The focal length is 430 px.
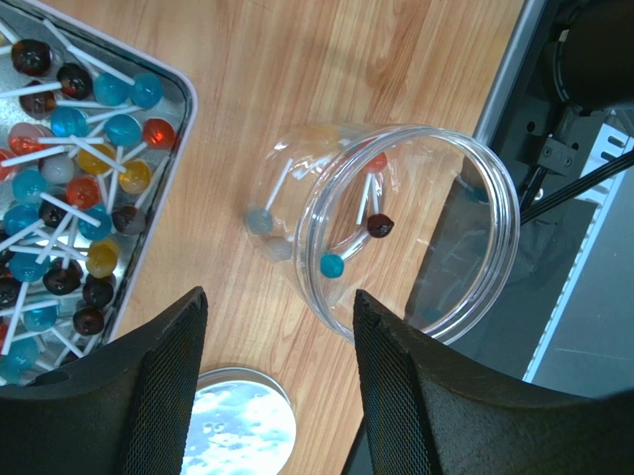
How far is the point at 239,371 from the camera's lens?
245 mm

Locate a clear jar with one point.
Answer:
(409, 222)

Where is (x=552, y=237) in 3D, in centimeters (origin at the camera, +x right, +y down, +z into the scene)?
(15.9, 0.0, 30.5)

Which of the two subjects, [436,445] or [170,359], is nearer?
[436,445]

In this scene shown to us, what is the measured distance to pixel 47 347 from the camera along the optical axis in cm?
19.6

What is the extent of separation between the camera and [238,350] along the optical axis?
24.6 cm

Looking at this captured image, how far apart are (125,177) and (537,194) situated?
0.788 feet

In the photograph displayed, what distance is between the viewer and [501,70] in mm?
263

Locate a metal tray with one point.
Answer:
[175,168]

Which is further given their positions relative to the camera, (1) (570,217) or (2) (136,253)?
(1) (570,217)

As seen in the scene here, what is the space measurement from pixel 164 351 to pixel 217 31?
16.5 cm

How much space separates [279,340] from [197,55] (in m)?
0.16

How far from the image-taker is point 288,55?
21.5cm

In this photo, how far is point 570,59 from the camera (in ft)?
0.81

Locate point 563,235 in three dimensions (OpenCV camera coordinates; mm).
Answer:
(169, -1, 308)

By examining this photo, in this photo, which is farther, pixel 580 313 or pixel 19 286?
pixel 580 313

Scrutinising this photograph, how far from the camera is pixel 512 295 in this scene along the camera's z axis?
30.6 centimetres

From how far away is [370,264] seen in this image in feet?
0.87

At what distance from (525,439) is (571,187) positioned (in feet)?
0.77
